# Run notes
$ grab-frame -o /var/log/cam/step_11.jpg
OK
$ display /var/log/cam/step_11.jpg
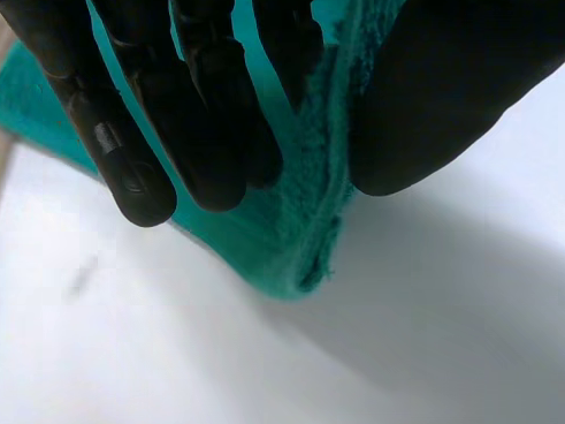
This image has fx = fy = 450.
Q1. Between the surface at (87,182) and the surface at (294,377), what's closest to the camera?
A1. the surface at (294,377)

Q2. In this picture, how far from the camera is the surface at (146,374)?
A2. 23.2 cm

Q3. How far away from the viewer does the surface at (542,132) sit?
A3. 21.0 cm

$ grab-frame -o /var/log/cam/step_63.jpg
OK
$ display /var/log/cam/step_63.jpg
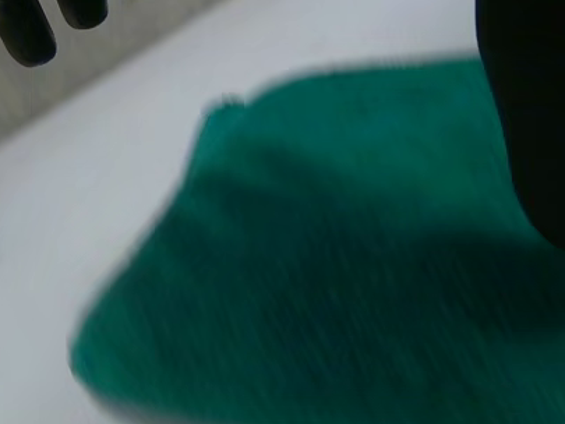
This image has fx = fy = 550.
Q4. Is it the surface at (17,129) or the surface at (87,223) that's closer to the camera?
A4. the surface at (87,223)

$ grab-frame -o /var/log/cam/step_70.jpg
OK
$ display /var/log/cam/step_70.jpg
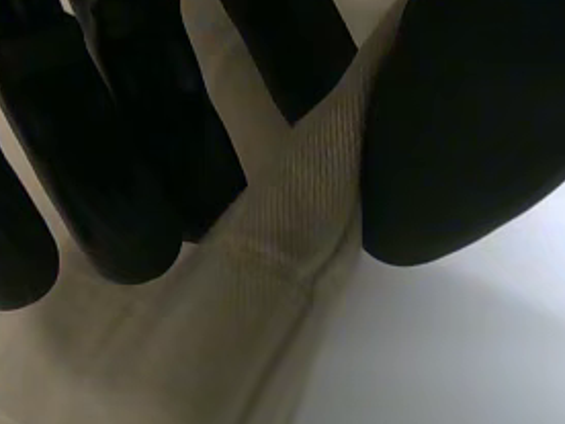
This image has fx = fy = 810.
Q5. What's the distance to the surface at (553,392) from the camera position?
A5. 18.8 cm

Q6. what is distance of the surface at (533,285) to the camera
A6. 20.1 cm

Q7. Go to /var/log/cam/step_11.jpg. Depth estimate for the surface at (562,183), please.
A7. 19.9 cm

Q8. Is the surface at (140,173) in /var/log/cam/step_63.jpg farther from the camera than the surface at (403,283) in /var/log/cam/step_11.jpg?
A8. yep

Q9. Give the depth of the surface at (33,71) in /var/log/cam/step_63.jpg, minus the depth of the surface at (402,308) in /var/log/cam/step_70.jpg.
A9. 42.4 cm

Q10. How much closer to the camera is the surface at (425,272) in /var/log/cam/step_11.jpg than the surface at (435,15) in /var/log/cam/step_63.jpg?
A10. 19.3 cm

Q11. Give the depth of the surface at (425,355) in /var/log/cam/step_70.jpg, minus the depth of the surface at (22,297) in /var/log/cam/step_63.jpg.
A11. -10.5 cm

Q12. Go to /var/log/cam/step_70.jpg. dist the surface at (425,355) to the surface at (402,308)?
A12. 1.3 cm

